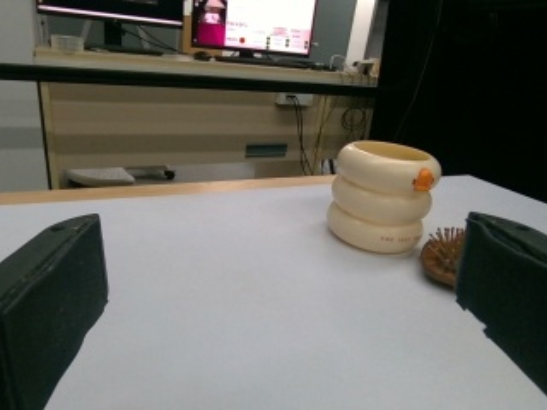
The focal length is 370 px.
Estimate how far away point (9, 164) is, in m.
1.300
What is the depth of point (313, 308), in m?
0.291
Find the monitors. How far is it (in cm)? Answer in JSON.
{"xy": [253, 24], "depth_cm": 178.6}
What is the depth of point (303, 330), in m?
0.266
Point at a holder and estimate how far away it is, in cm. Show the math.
Pixel: (383, 197)
Endpoints: (333, 187), (430, 207)
Size in the image = sqrt((430 - 333)**2 + (207 - 187)**2) = 99 px
True size ~ 9.7 cm
Depth = focal length * true size / size in the image = 370 * 9.7 / 99 = 36.3 cm
